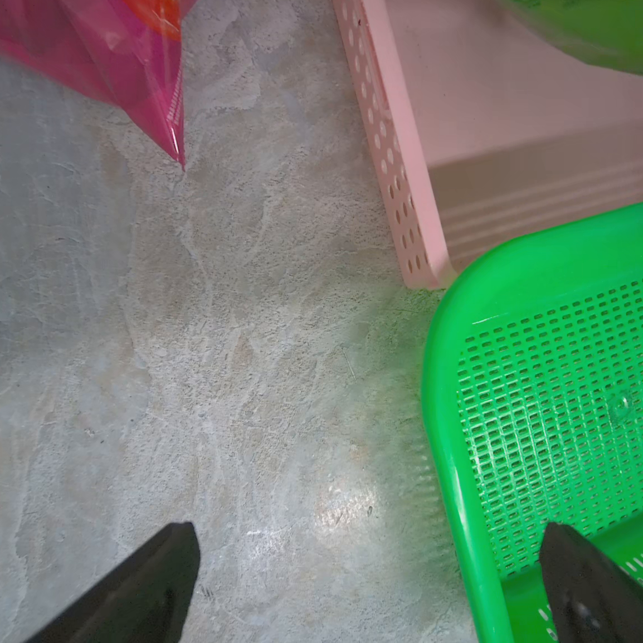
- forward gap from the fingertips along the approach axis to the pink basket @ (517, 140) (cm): 23.9
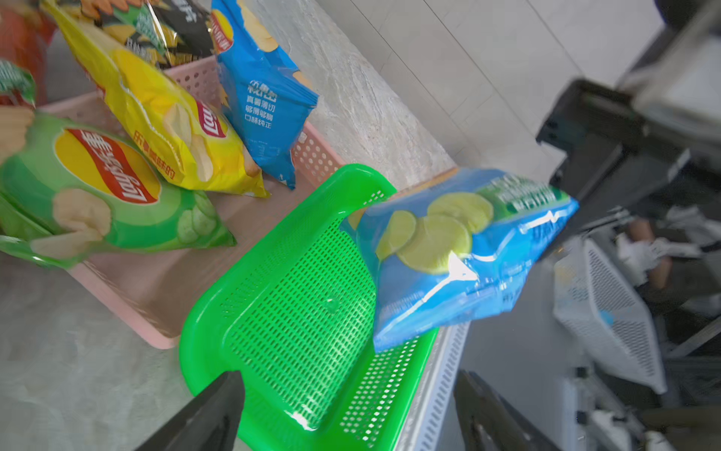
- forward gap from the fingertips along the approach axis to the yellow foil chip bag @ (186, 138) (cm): 19.2
